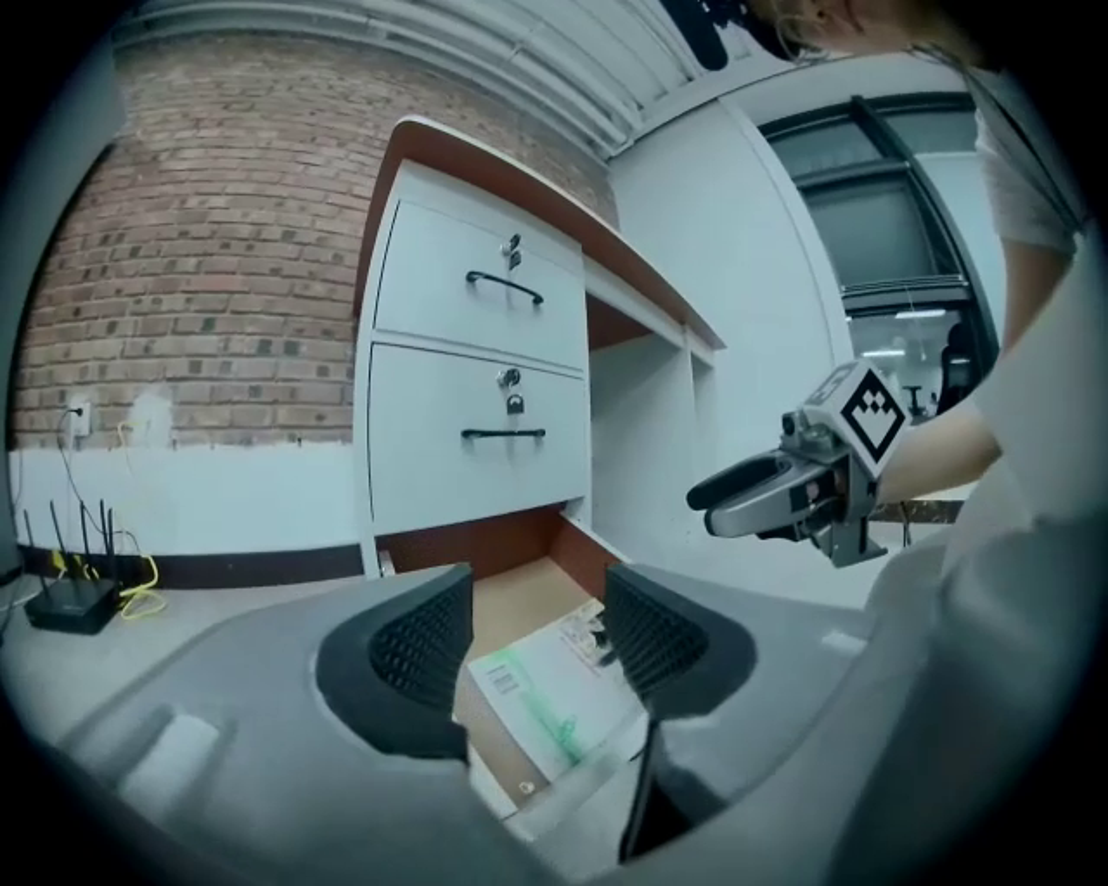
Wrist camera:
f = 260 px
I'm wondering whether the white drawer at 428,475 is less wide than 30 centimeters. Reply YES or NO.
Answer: YES
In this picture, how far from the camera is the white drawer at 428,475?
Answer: 25.2 centimeters
